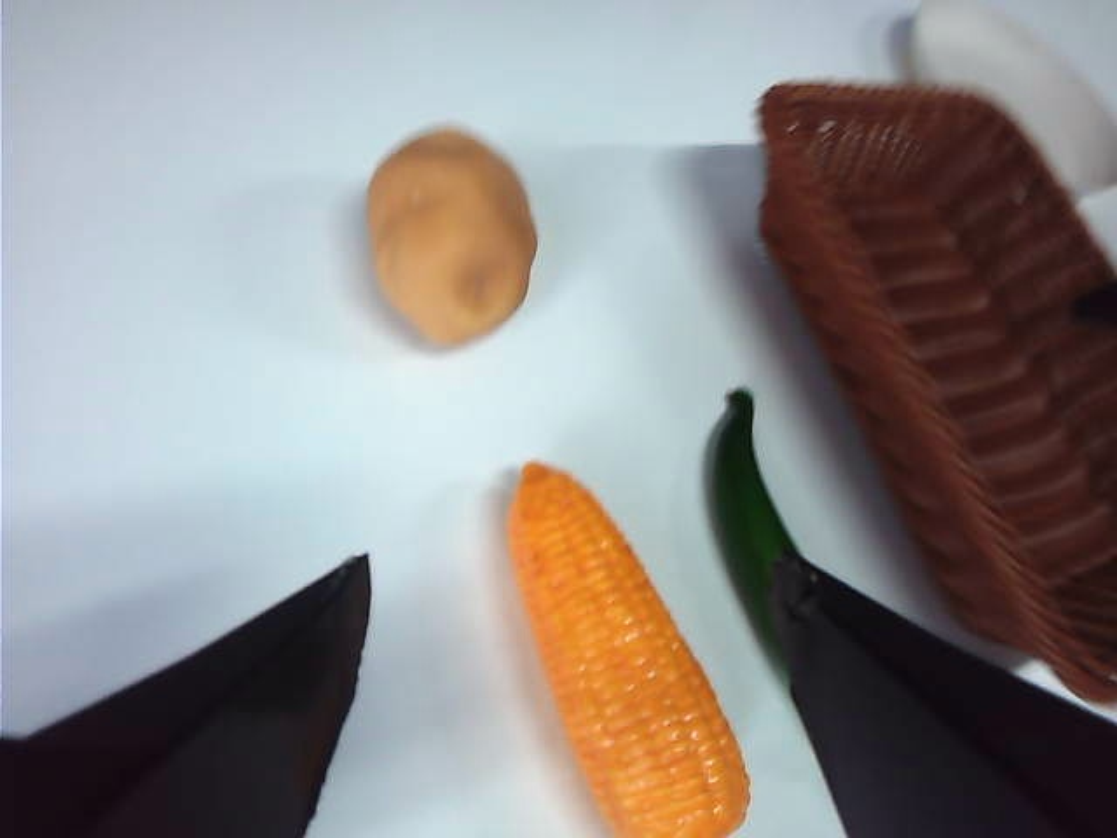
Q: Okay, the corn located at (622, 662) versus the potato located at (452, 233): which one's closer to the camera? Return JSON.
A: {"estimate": "corn"}
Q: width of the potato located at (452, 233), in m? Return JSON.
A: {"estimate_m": 0.064}
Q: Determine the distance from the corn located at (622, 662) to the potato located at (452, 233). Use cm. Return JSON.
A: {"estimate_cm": 15.7}
